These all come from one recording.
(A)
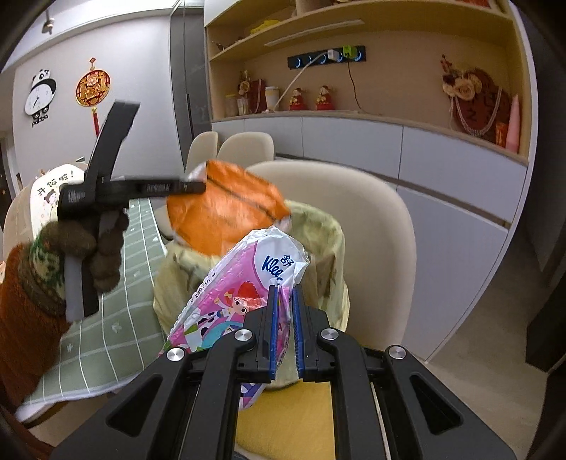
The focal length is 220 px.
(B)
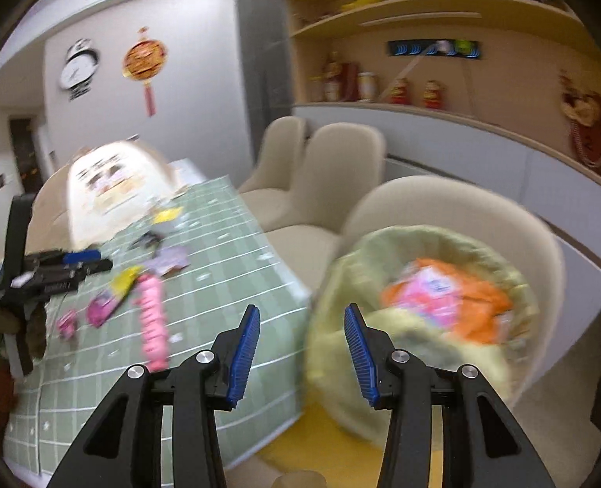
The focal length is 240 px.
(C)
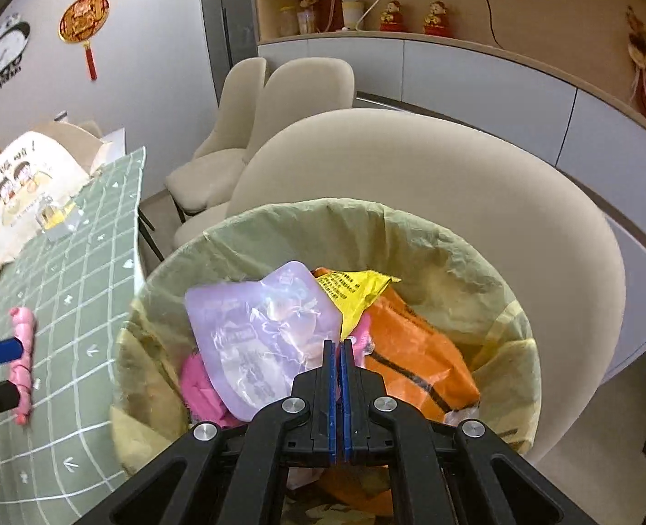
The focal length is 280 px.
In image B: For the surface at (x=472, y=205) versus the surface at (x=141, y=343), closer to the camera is the surface at (x=141, y=343).
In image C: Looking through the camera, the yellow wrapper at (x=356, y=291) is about 0.14 meters away.
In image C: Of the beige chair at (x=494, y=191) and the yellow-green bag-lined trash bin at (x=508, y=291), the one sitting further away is the beige chair.
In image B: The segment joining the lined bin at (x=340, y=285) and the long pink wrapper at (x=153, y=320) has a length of 0.23 meters.
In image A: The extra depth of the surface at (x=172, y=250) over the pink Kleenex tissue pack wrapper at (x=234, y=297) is 0.08 meters.
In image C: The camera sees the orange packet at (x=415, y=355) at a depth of 0.13 meters.
